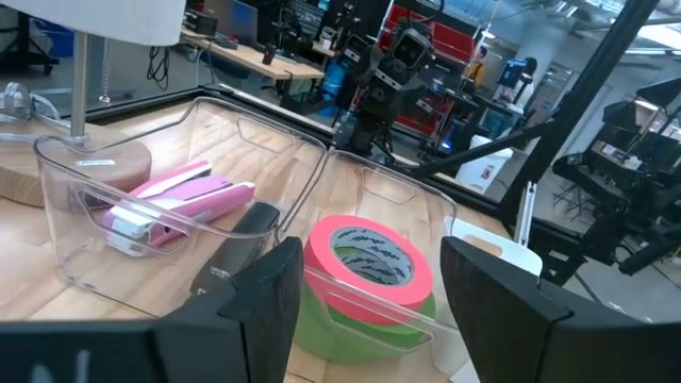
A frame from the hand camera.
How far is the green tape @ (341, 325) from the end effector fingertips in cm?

approximately 18.6 centimetres

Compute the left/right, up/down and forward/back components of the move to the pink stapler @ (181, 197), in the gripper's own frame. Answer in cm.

left 18.7 centimetres, down 7.4 centimetres and forward 25.2 centimetres

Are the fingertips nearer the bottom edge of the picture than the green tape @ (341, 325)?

no

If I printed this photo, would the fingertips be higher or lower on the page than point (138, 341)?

higher

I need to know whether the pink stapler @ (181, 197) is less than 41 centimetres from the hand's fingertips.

yes

